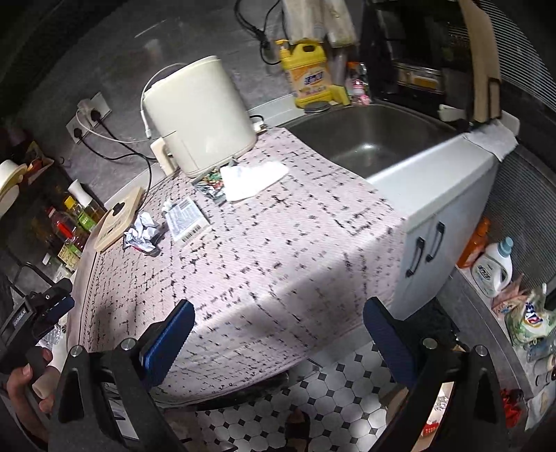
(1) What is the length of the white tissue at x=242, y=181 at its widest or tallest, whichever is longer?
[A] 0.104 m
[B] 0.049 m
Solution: A
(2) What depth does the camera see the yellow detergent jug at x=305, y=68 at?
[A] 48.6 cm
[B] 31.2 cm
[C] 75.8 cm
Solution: A
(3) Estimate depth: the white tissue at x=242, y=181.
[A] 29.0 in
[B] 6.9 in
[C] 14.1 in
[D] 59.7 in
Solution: C
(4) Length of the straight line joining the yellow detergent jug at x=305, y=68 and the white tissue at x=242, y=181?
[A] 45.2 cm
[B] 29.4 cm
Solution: A
